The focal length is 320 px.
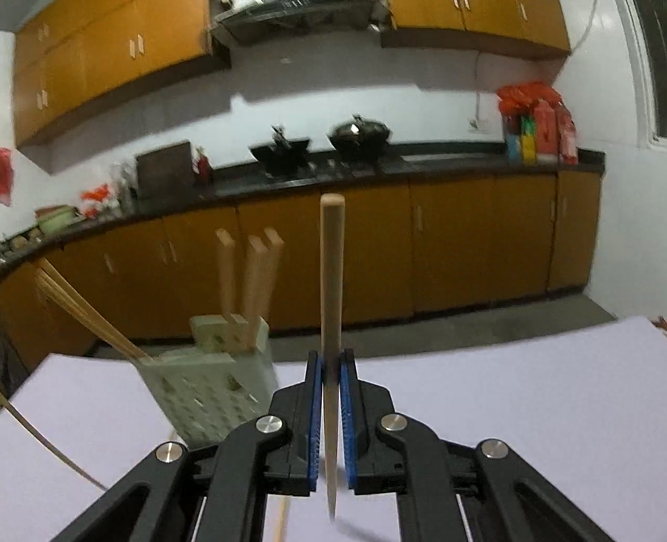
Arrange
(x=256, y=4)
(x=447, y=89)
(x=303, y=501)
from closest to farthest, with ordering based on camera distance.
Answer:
(x=303, y=501)
(x=256, y=4)
(x=447, y=89)

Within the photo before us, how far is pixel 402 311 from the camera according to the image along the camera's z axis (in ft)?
5.21

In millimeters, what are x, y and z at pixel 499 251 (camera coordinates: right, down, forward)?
(828, -101, 1474)

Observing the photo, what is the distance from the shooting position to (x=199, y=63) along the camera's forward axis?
1.38 m

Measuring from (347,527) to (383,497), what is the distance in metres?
0.05

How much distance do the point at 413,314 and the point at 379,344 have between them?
10.71 inches

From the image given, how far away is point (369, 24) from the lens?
1.48 metres

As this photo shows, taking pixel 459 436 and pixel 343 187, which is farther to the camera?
pixel 343 187

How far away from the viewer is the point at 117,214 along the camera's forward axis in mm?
1480

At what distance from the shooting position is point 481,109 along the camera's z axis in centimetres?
172.5

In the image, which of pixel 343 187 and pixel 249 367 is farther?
pixel 343 187

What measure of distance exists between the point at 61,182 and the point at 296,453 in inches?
110.76

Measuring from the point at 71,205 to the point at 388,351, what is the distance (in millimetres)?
2468

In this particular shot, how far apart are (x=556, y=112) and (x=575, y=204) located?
542mm

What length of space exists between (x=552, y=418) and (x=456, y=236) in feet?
4.06

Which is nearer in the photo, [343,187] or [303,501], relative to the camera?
[303,501]

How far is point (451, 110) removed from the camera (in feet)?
5.69

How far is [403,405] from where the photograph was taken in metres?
0.37

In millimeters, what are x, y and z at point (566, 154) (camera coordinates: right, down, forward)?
(1289, -655, 1367)

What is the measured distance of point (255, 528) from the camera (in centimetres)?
4.5

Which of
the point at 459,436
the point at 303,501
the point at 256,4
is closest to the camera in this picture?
the point at 303,501

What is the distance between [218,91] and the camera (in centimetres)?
166.4

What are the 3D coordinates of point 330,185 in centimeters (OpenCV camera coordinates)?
(-1.1, -36.4, 134.5)
